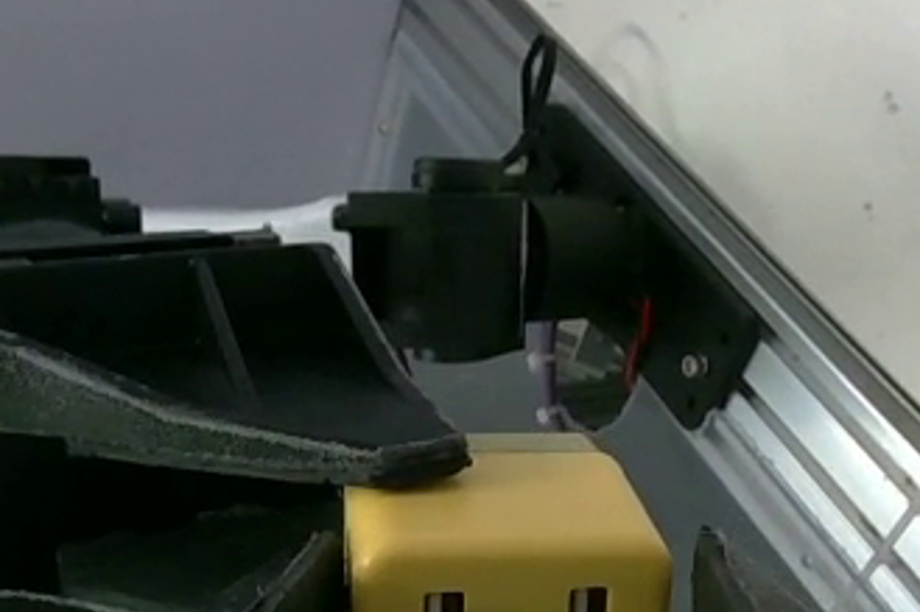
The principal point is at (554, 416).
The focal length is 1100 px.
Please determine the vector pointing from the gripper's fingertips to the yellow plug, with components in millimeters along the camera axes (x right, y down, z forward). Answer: (0, 2, -14)
